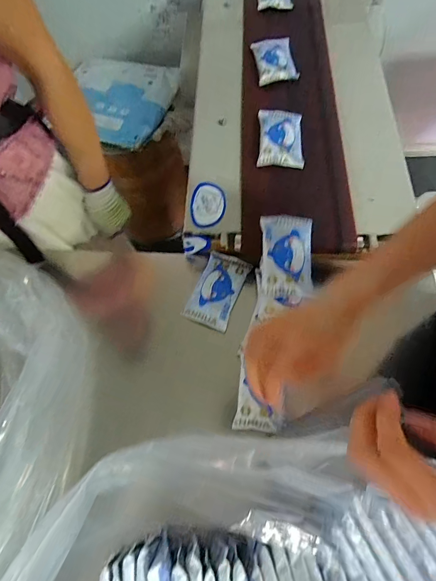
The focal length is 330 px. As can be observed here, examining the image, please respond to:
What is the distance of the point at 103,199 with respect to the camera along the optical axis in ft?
2.222

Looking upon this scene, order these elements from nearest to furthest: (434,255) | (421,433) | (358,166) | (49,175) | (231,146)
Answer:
(421,433)
(434,255)
(49,175)
(231,146)
(358,166)

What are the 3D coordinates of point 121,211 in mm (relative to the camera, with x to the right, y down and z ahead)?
(-206, -169, 713)

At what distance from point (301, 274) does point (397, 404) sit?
0.320 meters

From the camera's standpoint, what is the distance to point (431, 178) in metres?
1.788

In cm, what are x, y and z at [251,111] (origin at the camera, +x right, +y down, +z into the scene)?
(7.0, -37.2, 69.2)

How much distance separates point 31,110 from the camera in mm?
535

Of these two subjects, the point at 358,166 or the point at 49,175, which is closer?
the point at 49,175

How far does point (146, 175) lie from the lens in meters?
1.251

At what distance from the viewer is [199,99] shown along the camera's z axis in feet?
2.478

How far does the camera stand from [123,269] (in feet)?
3.509

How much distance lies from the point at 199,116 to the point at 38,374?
0.642 meters

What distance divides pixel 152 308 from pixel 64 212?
1.781ft

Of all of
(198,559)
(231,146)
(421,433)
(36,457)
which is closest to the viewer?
(421,433)

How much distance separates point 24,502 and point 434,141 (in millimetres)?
2192

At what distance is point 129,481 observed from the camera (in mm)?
391

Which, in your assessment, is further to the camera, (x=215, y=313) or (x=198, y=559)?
(x=215, y=313)

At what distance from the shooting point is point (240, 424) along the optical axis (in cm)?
52.3

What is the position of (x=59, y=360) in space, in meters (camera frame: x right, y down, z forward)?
(-0.275, 0.122, 0.578)

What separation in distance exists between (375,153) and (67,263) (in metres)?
0.989

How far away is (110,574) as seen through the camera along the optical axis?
402 mm

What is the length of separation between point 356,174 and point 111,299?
0.890 metres

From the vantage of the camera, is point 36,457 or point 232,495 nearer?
point 232,495
